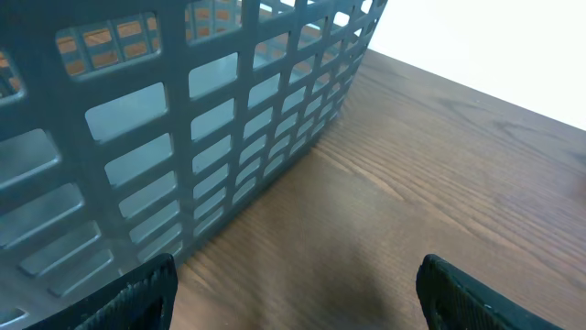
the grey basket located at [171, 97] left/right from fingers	left 4.4 cm
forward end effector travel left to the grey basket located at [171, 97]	3.6 cm
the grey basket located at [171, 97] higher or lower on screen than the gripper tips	higher
